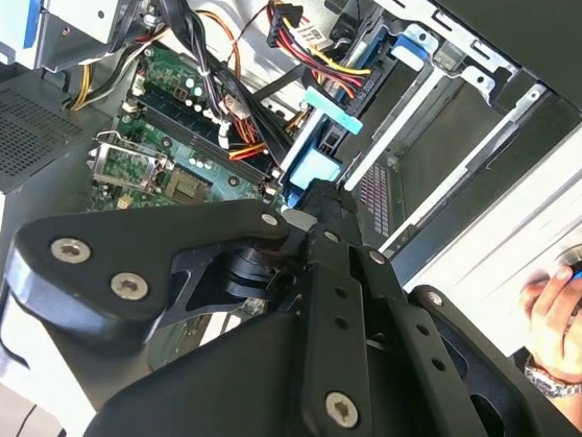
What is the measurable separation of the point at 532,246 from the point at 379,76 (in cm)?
32.5

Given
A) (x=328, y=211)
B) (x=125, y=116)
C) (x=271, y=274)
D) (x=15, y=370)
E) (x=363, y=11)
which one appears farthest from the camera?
(x=125, y=116)

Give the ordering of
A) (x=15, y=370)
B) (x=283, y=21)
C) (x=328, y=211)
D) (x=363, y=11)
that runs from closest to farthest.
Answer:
1. (x=15, y=370)
2. (x=328, y=211)
3. (x=283, y=21)
4. (x=363, y=11)

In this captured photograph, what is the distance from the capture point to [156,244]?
0.083m

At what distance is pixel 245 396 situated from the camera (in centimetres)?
6.5

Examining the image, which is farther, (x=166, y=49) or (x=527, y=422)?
(x=166, y=49)

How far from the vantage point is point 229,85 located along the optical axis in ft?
1.053

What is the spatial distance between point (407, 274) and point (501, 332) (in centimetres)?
32.8

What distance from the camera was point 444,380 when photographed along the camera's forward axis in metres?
0.078

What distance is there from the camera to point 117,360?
6.8 centimetres

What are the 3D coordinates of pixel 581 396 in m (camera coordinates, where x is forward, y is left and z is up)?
(0.476, -0.348, -0.214)

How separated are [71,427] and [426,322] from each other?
0.074m

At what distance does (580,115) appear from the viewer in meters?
0.188

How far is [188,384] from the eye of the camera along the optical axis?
0.062 metres

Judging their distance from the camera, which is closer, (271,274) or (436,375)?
(436,375)

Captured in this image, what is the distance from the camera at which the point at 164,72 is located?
0.375m

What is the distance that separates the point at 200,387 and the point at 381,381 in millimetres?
39

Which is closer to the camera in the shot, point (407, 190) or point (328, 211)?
point (328, 211)

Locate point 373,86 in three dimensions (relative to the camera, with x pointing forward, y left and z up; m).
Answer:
(0.212, -0.042, 0.067)

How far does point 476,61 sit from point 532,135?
0.045m

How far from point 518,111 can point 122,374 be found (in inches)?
8.09

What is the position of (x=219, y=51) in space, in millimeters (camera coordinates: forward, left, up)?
(370, 63, 147)

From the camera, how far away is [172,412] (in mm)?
57
